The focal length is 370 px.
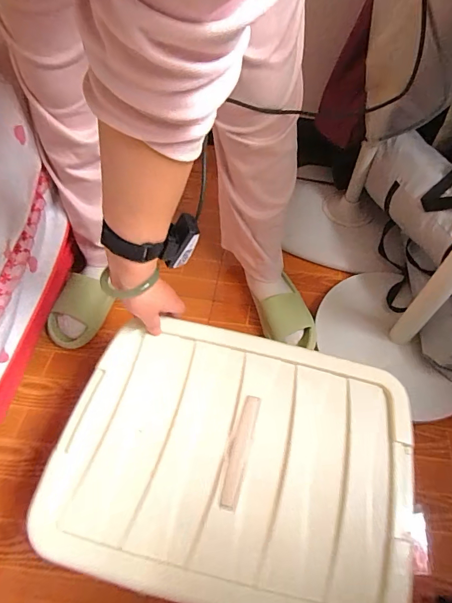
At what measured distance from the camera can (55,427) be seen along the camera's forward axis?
0.738 m

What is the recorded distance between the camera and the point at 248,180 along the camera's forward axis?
0.648 meters

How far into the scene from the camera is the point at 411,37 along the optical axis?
580mm

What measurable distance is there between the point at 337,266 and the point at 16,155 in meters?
0.693

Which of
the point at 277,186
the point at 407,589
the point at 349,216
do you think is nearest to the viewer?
the point at 407,589

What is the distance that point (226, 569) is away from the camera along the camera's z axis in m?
0.414

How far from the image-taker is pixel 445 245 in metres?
0.668

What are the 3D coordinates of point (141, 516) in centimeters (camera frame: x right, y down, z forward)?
(-9.9, 25.7, 45.4)

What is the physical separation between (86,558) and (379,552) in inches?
13.19

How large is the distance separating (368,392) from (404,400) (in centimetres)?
5.3

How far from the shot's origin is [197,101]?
27.8 cm

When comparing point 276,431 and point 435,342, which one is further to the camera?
point 435,342

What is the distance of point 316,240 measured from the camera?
0.967m

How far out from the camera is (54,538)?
436mm

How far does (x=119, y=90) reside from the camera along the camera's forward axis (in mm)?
286

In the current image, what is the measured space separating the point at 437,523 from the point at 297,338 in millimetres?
420

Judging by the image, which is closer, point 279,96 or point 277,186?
point 279,96

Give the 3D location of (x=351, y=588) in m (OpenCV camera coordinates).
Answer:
(0.142, 0.322, 0.399)

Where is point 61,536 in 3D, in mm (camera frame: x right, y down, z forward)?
(-183, 266, 438)

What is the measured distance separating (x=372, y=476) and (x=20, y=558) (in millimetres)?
551

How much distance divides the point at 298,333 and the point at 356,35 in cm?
67.2

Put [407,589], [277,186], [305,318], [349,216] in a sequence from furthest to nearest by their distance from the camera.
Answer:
1. [349,216]
2. [305,318]
3. [277,186]
4. [407,589]

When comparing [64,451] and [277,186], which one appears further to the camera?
[277,186]
